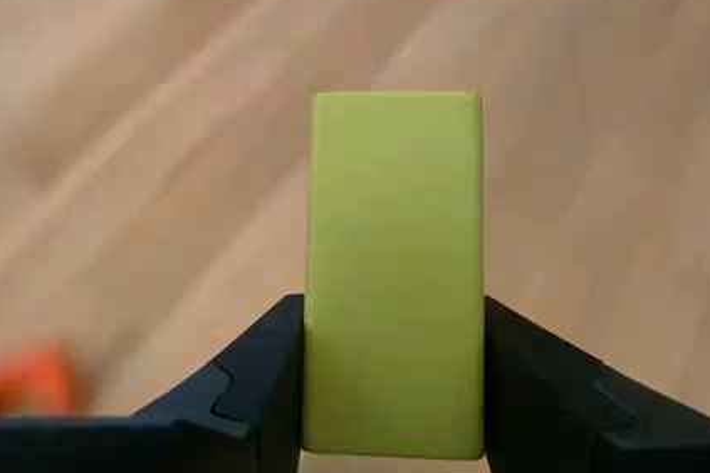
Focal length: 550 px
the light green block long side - 5.8 cm
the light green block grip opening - 2.8 cm
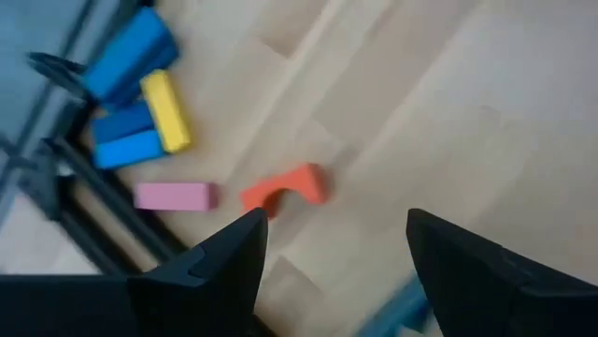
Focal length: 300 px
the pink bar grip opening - 2.3 cm
